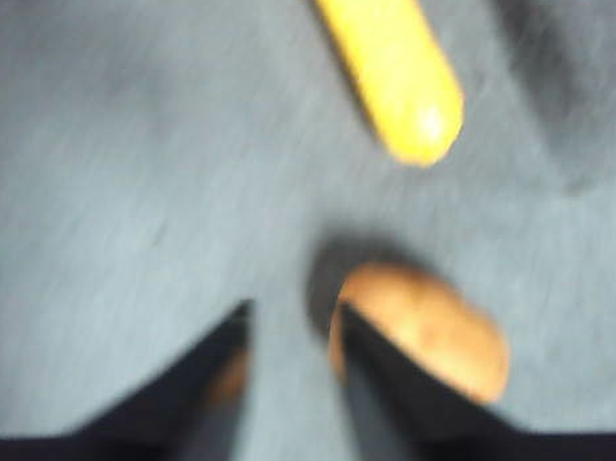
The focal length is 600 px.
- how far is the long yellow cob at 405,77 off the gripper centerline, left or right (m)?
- Looks like 0.050 meters to the right.
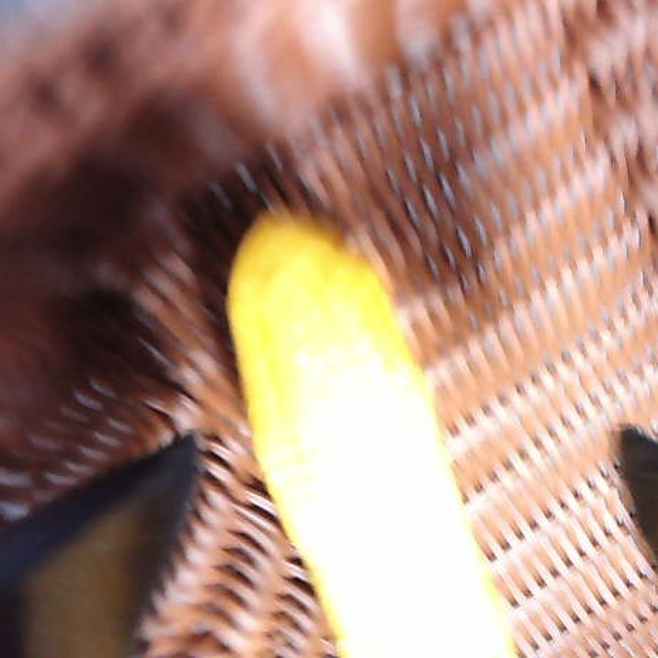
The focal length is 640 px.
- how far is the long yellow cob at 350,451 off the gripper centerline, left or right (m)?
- Looks like 0.015 meters to the left.
